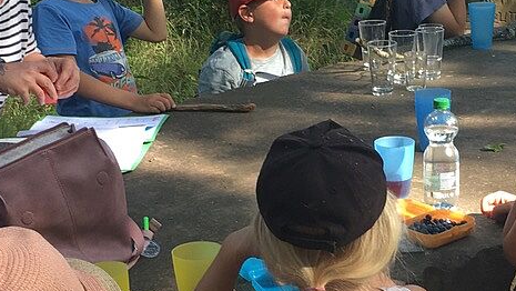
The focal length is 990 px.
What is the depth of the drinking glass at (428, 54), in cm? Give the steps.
Edges: (430, 23), (430, 83)
True size ~ 22.9 cm
Size in the image = 83 - 23 = 60 px
Distance = focal length * true size / size in the image = 990 * 22.9 / 60 = 377.9 cm
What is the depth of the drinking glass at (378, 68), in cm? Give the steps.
Edges: (375, 40), (384, 96)
True size ~ 21.6 cm
Size in the image = sqrt((384 - 375)**2 + (96 - 40)**2) = 57 px
Distance = focal length * true size / size in the image = 990 * 21.6 / 57 = 375.2 cm
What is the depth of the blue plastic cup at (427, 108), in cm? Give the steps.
Edges: (448, 88), (417, 148)
True size ~ 21.3 cm
Size in the image = sqrt((448 - 417)**2 + (148 - 88)**2) = 68 px
Distance = focal length * true size / size in the image = 990 * 21.3 / 68 = 310.1 cm
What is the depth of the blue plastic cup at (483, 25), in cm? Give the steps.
Edges: (481, 1), (483, 50)
True size ~ 22.4 cm
Size in the image = sqrt((483 - 481)**2 + (50 - 1)**2) = 49 px
Distance = focal length * true size / size in the image = 990 * 22.4 / 49 = 452.6 cm
